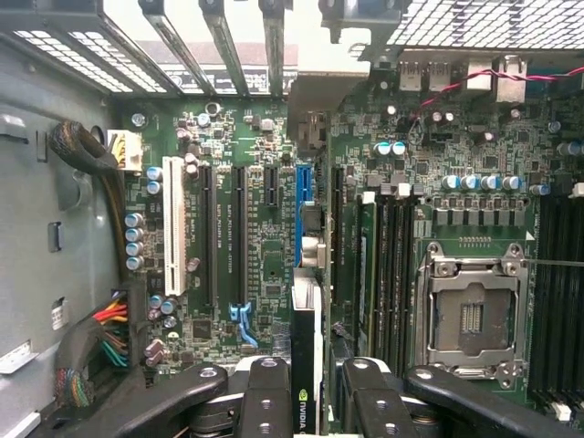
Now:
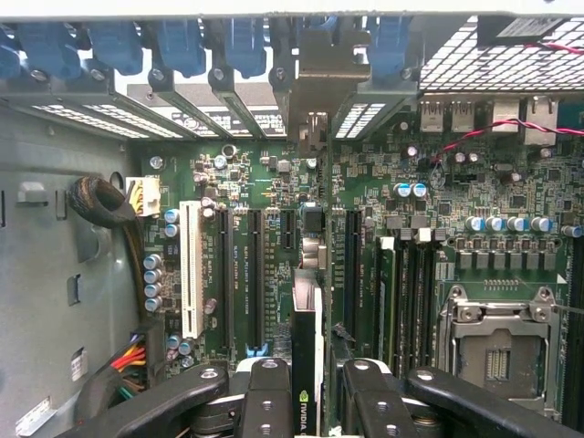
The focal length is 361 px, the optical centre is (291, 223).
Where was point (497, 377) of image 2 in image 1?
[471, 330]
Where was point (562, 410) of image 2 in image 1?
[530, 360]
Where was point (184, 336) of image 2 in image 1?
[167, 293]
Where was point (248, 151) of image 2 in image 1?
[232, 110]
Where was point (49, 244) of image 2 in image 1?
[30, 184]
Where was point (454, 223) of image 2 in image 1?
[431, 182]
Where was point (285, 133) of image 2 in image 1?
[268, 92]
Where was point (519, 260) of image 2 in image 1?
[492, 217]
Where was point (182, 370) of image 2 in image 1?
[165, 330]
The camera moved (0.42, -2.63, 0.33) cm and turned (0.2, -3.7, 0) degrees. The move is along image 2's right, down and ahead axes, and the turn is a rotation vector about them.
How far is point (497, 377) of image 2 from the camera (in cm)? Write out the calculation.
In image 1: (471, 330)
Lens distortion: small
With the camera's turn undone = (471, 330) rotated by (-0.2, 3.7, 0) degrees = (501, 335)
Disparity in y = 335 − 377 = -42 px
Pixels from centre = 335 − 223 = 112 px
Depth = (focal length × move down − pixels from centre × move ahead) ÷ disparity = (361 × (-2.63) − 112 × 0.33) ÷ (-42) = (-949.43 − 36.96) ÷ (-42) = -986.39 ÷ (-42) = 23.5 cm
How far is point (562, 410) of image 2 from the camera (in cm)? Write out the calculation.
In image 1: (530, 360)
Lens distortion: small
With the camera's turn undone = (530, 360) rotated by (-0.2, 3.7, 0) degrees = (565, 368)
Disparity in y = 368 − 410 = -42 px
Pixels from centre = 368 − 223 = 145 px
Depth = (focal length × move down − pixels from centre × move ahead) ÷ disparity = (361 × (-2.63) − 145 × 0.33) ÷ (-42) = (-949.43 − 47.85) ÷ (-42) = -997.28 ÷ (-42) = 23.7 cm
